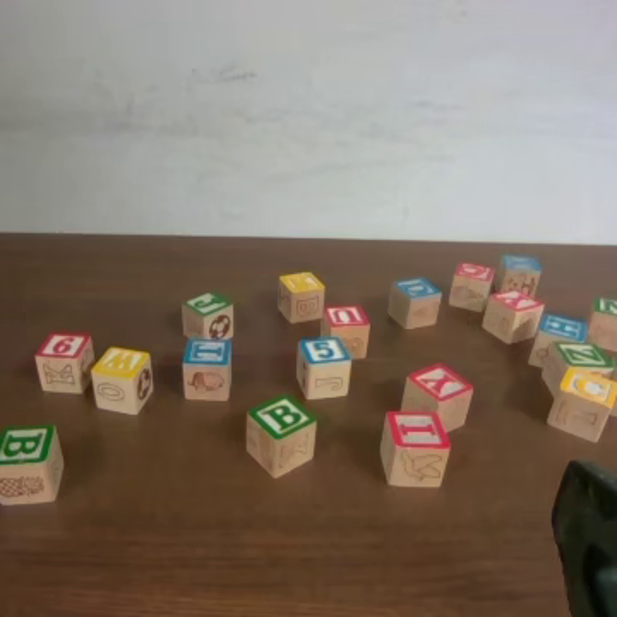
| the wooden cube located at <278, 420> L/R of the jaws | right |
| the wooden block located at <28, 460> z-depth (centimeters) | 29.2 |
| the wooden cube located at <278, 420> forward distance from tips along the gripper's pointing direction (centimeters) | 18.9 |
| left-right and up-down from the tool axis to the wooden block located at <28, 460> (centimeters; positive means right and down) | (-11.5, 12.7) |
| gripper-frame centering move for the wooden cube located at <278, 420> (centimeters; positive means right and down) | (1.8, 12.6) |
